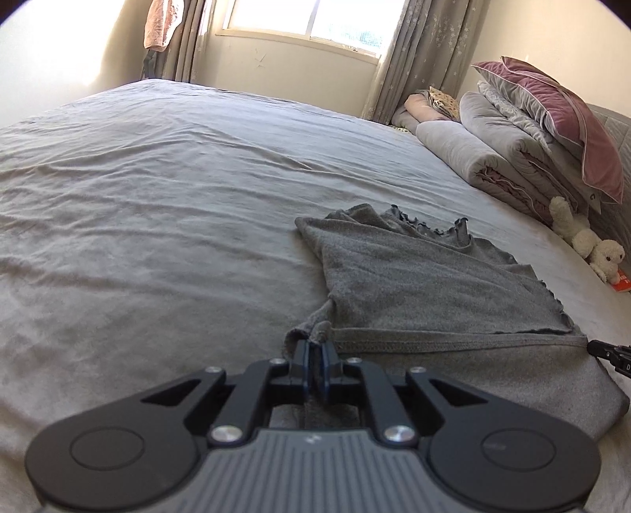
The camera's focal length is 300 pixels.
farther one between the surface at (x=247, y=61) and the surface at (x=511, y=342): surface at (x=247, y=61)
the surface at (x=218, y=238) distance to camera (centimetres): 23
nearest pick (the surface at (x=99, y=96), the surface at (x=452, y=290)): surface at (x=452, y=290)
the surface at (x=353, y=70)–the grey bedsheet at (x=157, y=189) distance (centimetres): 242
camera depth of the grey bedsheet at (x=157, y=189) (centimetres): 28
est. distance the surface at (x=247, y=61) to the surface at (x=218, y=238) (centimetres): 247
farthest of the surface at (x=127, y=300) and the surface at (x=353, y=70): surface at (x=353, y=70)
